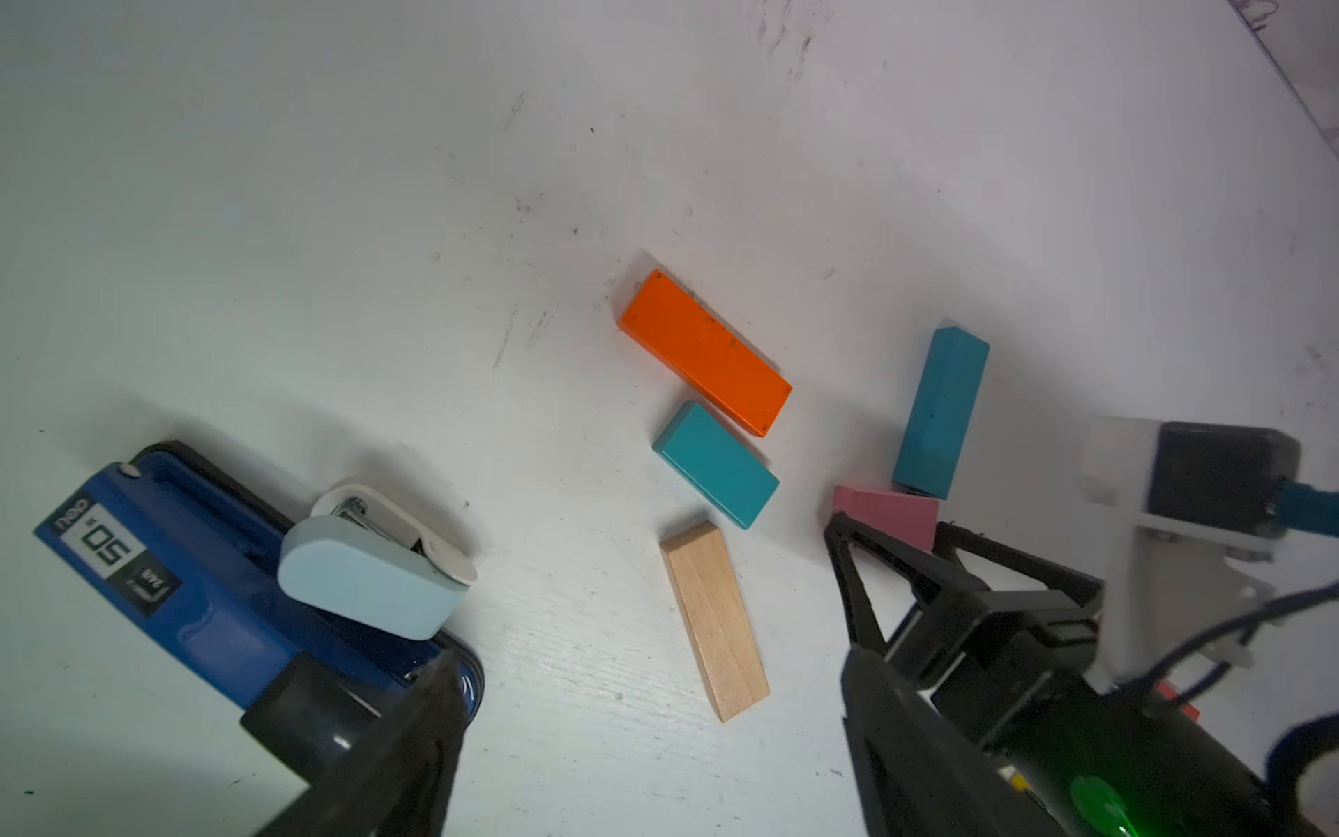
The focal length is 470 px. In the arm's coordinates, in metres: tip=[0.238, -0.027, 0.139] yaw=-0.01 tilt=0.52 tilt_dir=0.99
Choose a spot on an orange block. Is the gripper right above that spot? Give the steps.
Orange block: at (667, 321)
Where the gripper would land: (579, 515)
Gap right in the image: about 0.038 m
Gap up in the image: about 0.085 m
Image right, in the arm's axes = (cos(yaw), sin(yaw)) = (cos(-0.01), sin(-0.01)) = (1.000, -0.010)
Image up, in the arm's axes = (-sin(yaw), cos(yaw)) = (0.010, 1.000)
Move = gap right * image right + gap up * image up = 0.038 * (1.000, -0.010) + 0.085 * (0.010, 1.000) = (0.039, 0.085) m
Target = tip + move = (0.238, -0.027) + (0.039, 0.085) = (0.277, 0.058) m
Length of the move = sqrt(0.039^2 + 0.085^2) = 0.094 m
Lined up (within 0.02 m)? 0.094 >= 0.02, so no
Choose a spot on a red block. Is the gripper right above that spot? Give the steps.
Red block: at (904, 515)
Where the gripper would land: (579, 515)
Gap right in the image: about 0.175 m
Gap up in the image: about -0.009 m
Image right, in the arm's axes = (cos(yaw), sin(yaw)) = (cos(-0.01), sin(-0.01)) = (1.000, -0.010)
Image up, in the arm's axes = (-sin(yaw), cos(yaw)) = (0.010, 1.000)
Move = gap right * image right + gap up * image up = 0.175 * (1.000, -0.010) + (-0.009) * (0.010, 1.000) = (0.175, -0.011) m
Target = tip + move = (0.238, -0.027) + (0.175, -0.011) = (0.413, -0.038) m
Length of the move = sqrt(0.175^2 + (-0.011)^2) = 0.175 m
Lined up (within 0.02 m)? 0.175 >= 0.02, so no
